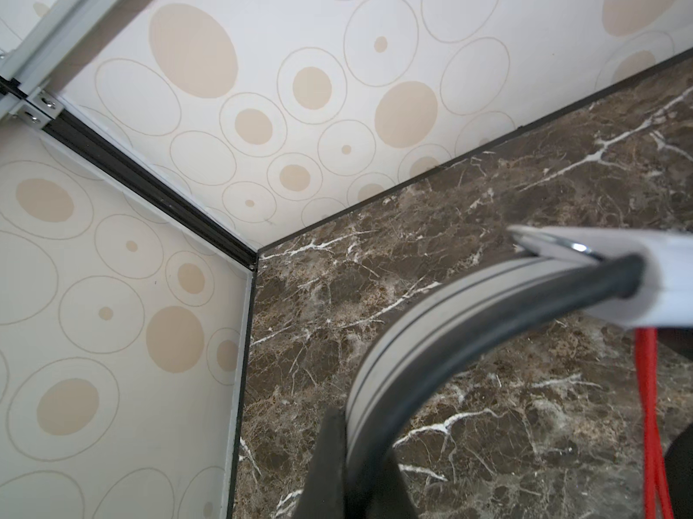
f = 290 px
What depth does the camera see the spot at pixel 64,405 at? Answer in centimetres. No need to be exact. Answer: 35
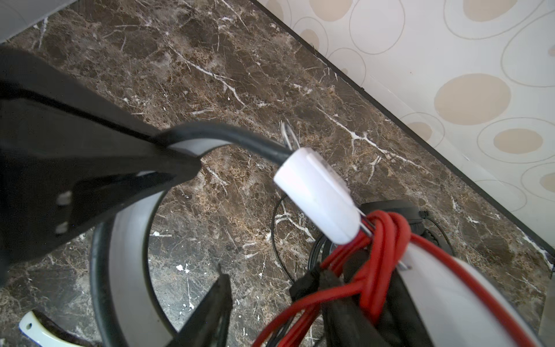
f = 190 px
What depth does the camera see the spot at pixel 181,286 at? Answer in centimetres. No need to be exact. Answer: 30
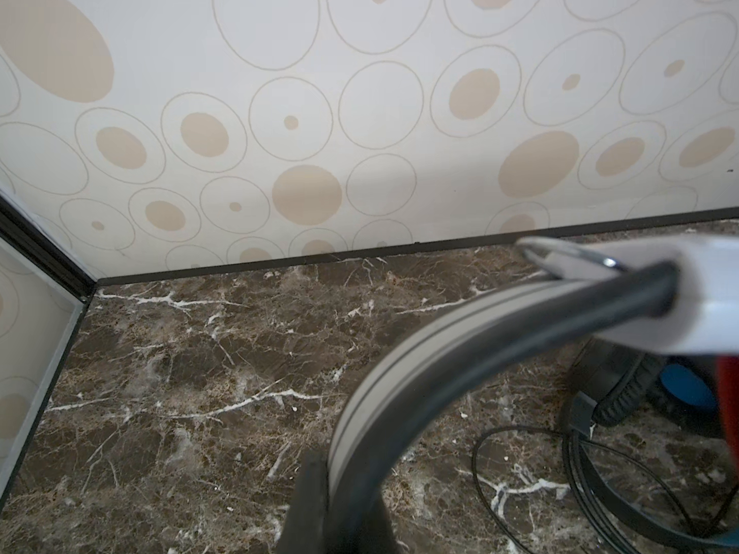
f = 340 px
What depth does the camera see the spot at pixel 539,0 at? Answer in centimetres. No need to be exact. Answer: 36
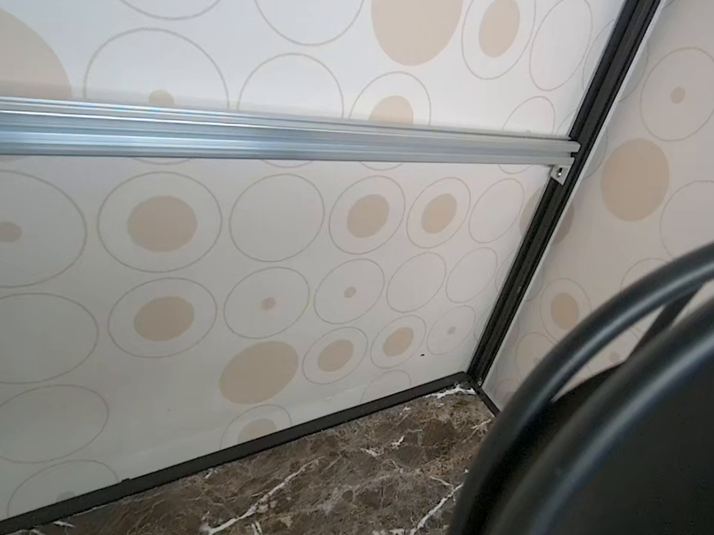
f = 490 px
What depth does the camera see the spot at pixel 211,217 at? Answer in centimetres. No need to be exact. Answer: 54
